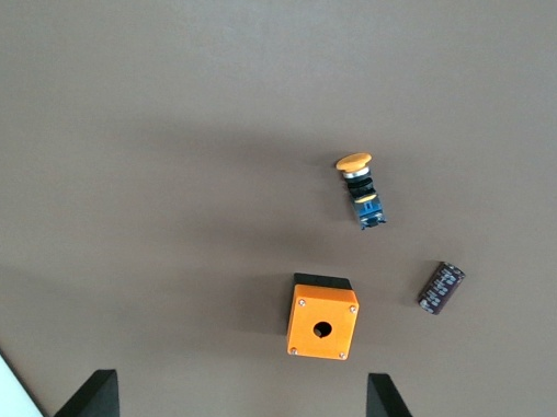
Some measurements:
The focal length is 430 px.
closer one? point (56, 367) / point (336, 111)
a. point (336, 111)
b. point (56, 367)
a
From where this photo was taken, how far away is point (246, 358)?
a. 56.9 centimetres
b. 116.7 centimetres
a
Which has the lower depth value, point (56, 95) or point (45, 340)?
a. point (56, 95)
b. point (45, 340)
a
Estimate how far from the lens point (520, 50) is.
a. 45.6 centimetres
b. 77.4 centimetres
a
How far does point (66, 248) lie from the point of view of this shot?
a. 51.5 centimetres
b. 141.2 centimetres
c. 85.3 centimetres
a
